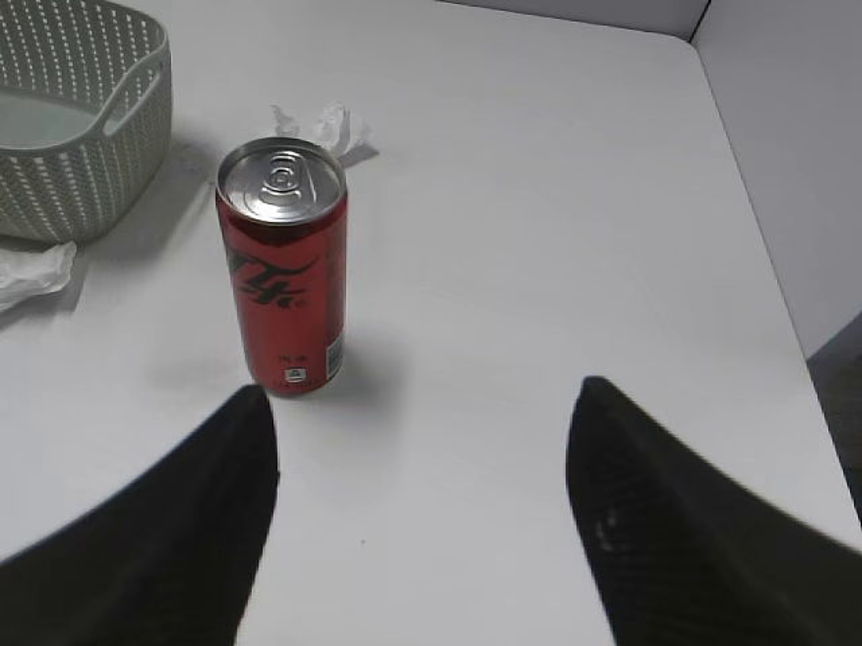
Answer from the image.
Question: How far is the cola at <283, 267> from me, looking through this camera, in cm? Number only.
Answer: 29.0

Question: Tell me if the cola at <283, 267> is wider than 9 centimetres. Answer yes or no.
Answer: No

